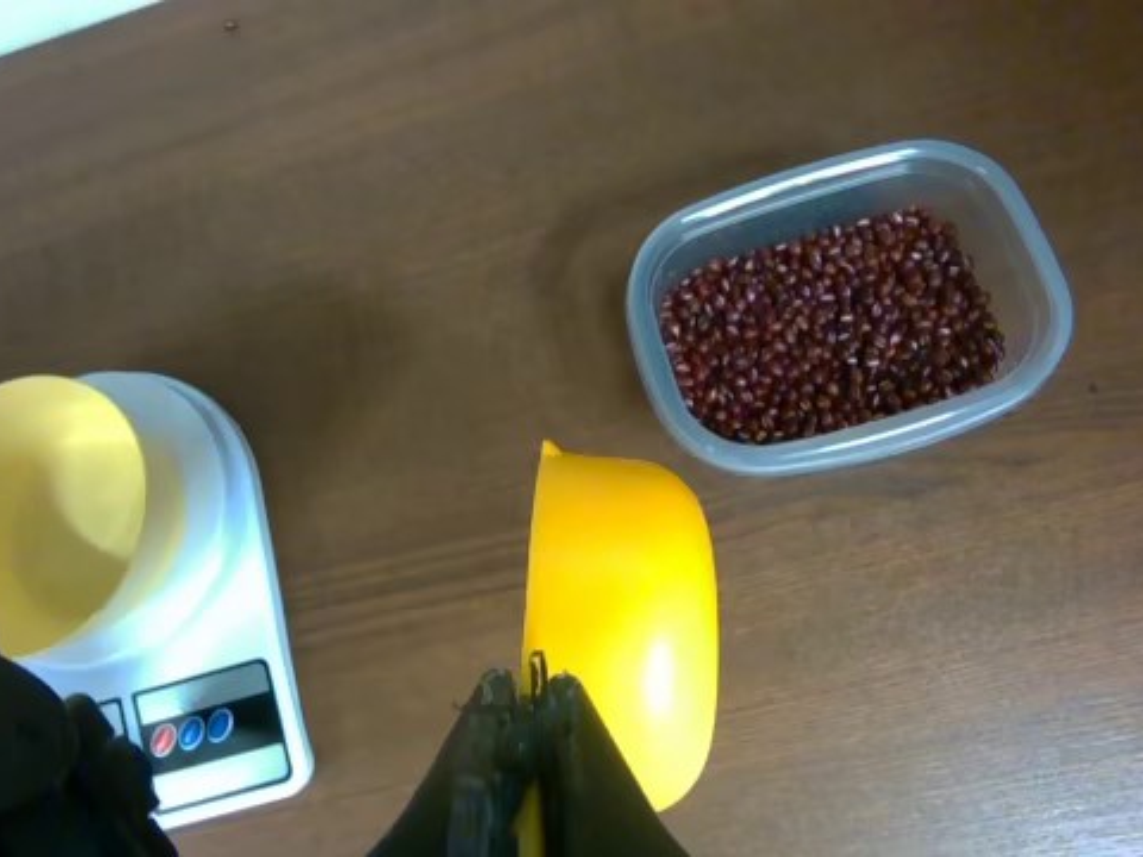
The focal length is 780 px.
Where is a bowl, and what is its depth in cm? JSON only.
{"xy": [934, 174], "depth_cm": 31.8}
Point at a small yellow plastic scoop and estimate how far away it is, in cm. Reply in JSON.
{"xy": [622, 620], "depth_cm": 10.7}
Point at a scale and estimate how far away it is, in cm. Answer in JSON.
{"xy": [177, 655], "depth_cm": 35.7}
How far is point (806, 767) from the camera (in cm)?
32.9
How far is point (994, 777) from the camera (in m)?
0.318
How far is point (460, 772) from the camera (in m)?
0.067
